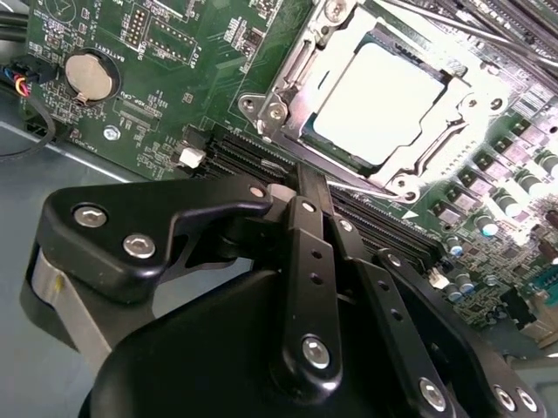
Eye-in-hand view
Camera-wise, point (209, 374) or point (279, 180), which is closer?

point (209, 374)

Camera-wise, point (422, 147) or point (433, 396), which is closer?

point (433, 396)

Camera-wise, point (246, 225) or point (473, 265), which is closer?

point (246, 225)

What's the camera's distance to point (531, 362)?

185 mm

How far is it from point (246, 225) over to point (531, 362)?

185 mm

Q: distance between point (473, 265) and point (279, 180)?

127 mm

